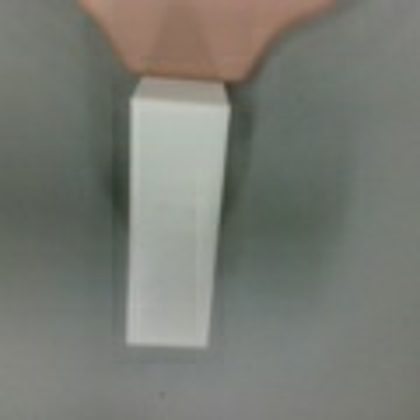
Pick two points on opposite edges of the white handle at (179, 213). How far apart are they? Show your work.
Real span ≈ 1.8 cm
Endpoints: (132, 211), (219, 215)
Span in pixels = √((219 − 132)² + (215 − 211)²) = 87 px
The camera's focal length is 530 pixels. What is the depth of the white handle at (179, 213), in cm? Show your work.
Distance from the camera = focal length × real span ÷ span in pixels = 530 × 1.8 ÷ 87 = 11.0 cm
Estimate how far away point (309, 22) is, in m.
0.138
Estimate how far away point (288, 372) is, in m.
0.179
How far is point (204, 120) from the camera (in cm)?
10.4
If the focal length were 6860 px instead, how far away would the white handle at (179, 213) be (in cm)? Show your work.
Distance from the camera = focal length × real span ÷ span in pixels = 6860 × 1.8 ÷ 87 = 141.9 cm
